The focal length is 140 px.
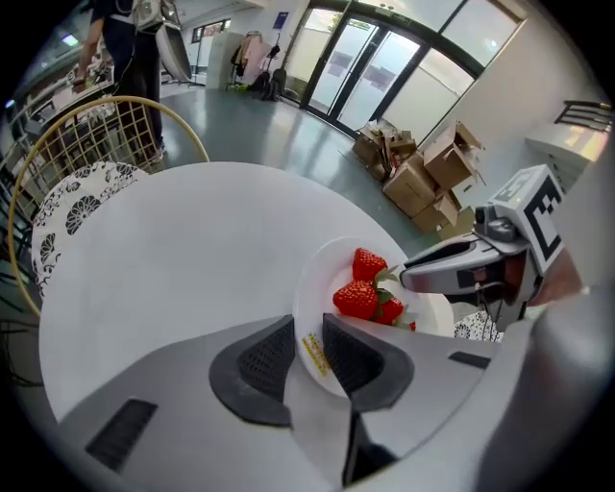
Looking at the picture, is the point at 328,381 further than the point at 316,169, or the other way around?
the point at 316,169

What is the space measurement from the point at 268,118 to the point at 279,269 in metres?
2.75

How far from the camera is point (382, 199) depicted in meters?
1.76

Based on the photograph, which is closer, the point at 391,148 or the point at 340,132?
the point at 391,148

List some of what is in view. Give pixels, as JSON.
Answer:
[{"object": "plate", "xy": [319, 281]}]

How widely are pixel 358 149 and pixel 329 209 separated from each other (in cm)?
251.6

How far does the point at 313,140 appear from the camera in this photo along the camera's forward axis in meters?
1.92

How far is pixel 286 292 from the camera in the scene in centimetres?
12.5

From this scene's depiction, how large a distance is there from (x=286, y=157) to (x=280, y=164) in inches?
8.04

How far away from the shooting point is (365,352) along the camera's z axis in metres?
0.06

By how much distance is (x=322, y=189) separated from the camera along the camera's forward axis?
21.3cm

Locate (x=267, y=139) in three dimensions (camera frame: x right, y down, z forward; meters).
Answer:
(-0.519, -1.323, 1.547)

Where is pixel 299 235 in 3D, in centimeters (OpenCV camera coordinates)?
(-1.1, -1.1, 15.8)

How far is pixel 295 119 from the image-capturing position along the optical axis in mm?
2116

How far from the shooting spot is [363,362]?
0.07m

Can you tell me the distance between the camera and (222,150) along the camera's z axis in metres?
1.21

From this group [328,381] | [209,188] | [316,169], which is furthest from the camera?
[316,169]

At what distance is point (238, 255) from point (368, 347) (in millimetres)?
121
